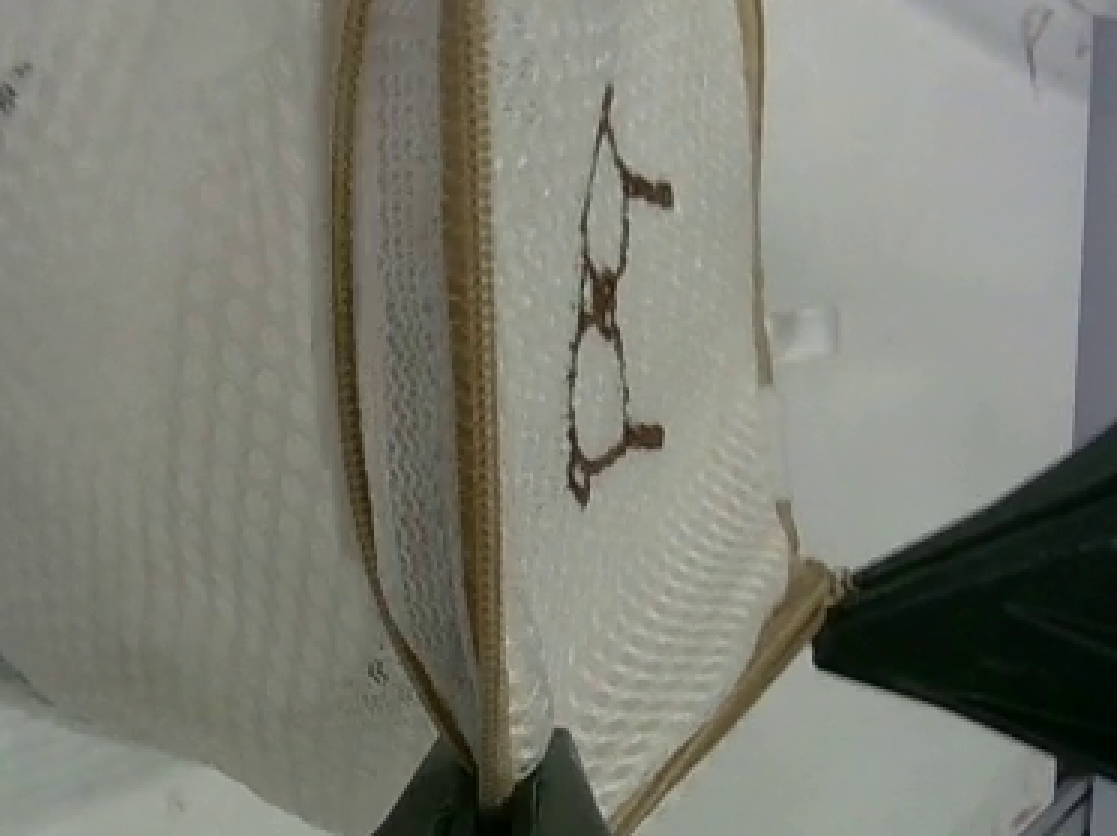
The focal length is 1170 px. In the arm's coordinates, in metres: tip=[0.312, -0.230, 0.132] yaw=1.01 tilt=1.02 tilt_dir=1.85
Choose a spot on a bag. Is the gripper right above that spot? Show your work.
Bag: pixel (285, 400)
Spot straight below the gripper: (70, 605)
Offset right in the picture ≈ -0.021 m (measured in the arm's xy plane; from this camera angle, the point appears right of the landing spot)
Offset up in the picture ≈ 0.043 m
Picture right, in the arm's axes = (cos(yaw), sin(yaw)) = (cos(1.01), sin(1.01)) = (0.532, 0.847)
Picture up, in the arm's axes = (-sin(yaw), cos(yaw)) = (-0.847, 0.532)
Move = offset right · picture right + offset up · picture up = -0.021 · (0.532, 0.847) + 0.043 · (-0.847, 0.532) = (-0.048, 0.005) m
New position = tip + move = (0.312, -0.230) + (-0.048, 0.005) = (0.264, -0.225) m
Length of the move = √((-0.048)² + 0.005²) = 0.048 m
Lined up (within 0.02 m)? 0.048 ≥ 0.02, so no
